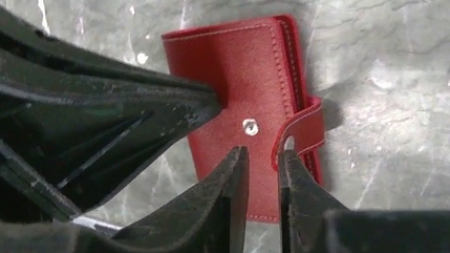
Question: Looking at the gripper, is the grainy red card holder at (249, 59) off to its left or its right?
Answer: left

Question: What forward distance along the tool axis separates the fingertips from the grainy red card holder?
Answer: 5.9 centimetres

